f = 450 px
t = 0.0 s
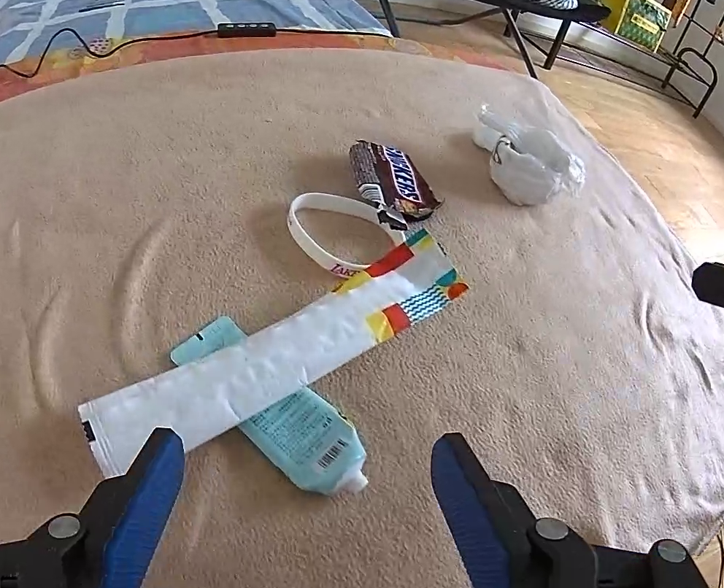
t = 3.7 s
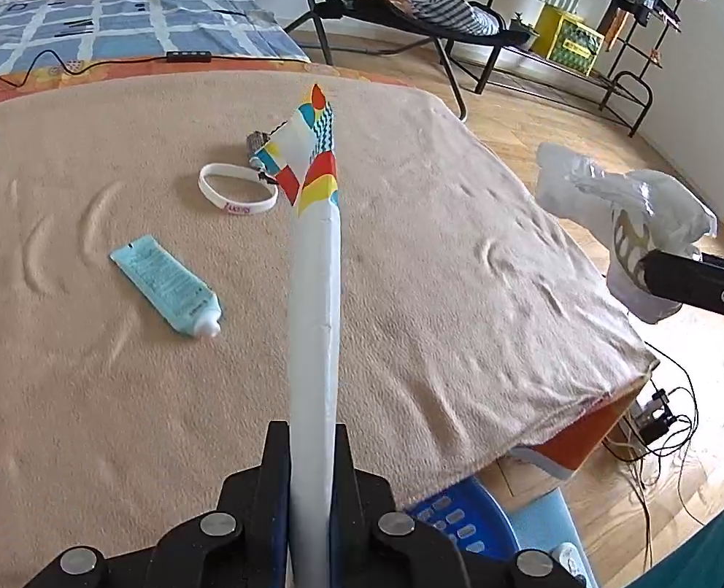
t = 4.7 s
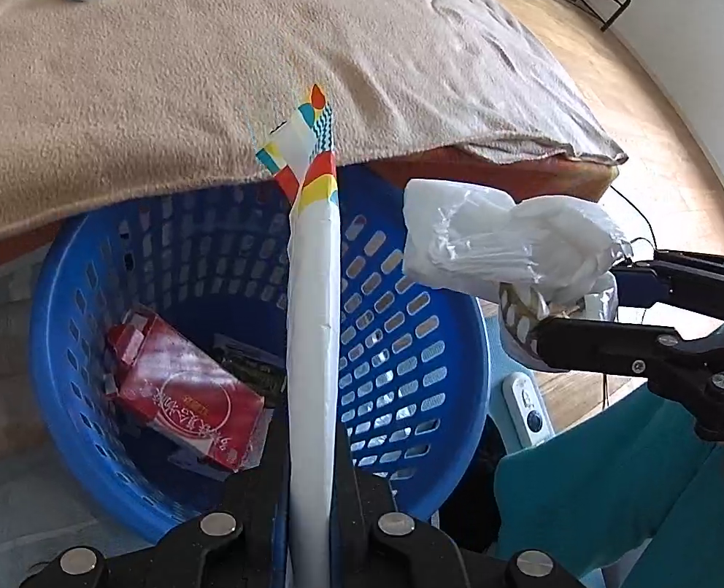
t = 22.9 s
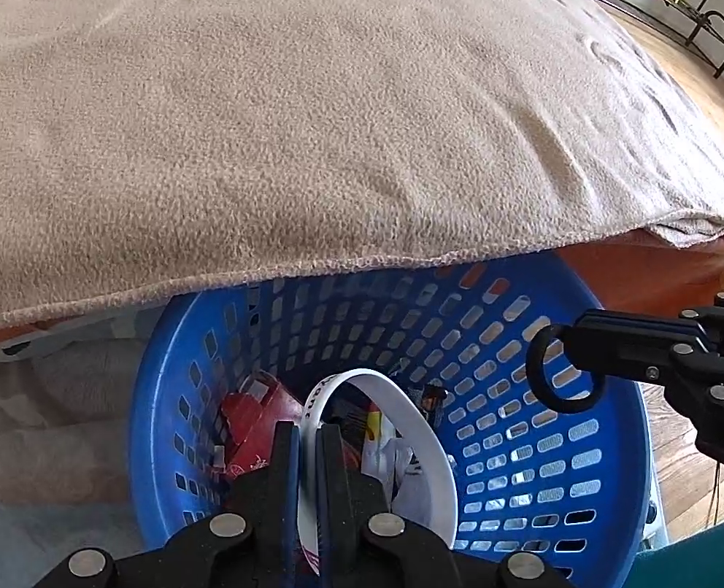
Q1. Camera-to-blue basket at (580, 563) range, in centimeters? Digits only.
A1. 18.2

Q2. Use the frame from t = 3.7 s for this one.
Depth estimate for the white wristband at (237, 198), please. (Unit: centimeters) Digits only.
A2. 37.4

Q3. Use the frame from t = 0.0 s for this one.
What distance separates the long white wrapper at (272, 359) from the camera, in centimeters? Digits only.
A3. 18.9

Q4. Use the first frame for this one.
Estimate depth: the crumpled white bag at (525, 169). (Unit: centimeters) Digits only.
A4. 32.0

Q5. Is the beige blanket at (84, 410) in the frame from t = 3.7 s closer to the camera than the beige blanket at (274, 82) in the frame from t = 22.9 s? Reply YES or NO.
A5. NO

